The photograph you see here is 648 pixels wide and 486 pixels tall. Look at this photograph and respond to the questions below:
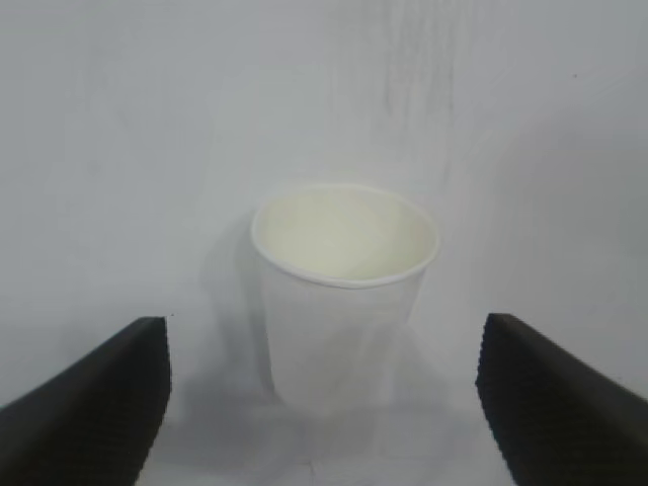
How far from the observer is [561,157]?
227mm

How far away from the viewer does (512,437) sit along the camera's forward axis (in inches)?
4.23

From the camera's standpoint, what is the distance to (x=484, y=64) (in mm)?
215

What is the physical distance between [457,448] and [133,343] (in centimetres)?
24.4

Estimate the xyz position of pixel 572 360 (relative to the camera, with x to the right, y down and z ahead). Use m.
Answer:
(0.045, 0.024, 0.097)

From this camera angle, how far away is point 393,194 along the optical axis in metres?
0.239

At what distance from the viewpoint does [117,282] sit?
267 mm

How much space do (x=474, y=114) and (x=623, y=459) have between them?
0.173 metres

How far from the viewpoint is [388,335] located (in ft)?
0.882

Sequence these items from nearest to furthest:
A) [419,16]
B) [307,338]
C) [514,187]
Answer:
[419,16] < [514,187] < [307,338]

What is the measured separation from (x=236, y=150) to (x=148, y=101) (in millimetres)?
43

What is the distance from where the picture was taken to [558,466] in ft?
0.293

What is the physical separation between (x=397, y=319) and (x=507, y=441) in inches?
6.09

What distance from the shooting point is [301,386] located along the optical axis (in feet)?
0.937

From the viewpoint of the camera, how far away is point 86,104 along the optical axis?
0.765 ft

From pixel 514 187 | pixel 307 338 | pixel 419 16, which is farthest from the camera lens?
pixel 307 338

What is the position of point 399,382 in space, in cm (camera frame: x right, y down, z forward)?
(3.7, 8.2, 28.0)

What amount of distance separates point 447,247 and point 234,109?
0.116 m

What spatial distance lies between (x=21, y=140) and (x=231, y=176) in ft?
0.318

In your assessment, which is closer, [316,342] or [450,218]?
[450,218]

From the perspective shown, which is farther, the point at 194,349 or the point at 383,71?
the point at 194,349

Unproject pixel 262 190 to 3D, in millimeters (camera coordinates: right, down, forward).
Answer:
(-31, -18, 243)

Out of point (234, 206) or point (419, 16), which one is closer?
point (419, 16)
